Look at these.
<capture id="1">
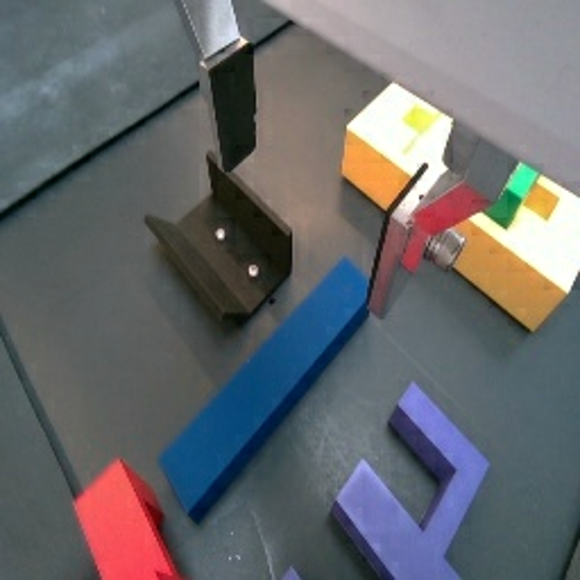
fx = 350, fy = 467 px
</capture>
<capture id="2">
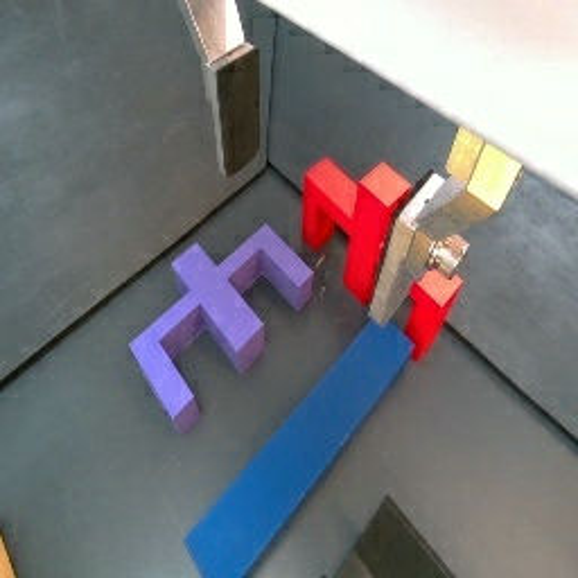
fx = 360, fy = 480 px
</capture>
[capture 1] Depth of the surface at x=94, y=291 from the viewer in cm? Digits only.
35.1

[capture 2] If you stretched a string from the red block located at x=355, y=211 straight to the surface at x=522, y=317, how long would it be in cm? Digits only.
16.1

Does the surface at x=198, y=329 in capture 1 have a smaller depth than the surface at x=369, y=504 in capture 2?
no

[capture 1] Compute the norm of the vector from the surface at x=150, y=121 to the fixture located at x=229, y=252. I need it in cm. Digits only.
21.1

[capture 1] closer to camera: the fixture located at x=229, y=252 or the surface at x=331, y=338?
surface at x=331, y=338

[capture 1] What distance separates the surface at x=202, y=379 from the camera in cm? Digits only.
31.2

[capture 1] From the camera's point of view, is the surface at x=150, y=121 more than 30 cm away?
yes

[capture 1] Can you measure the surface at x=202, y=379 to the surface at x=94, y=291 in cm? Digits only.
13.7

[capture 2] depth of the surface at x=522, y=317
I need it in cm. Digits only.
30.3

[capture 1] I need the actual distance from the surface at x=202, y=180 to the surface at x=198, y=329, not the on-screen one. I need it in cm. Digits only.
15.3

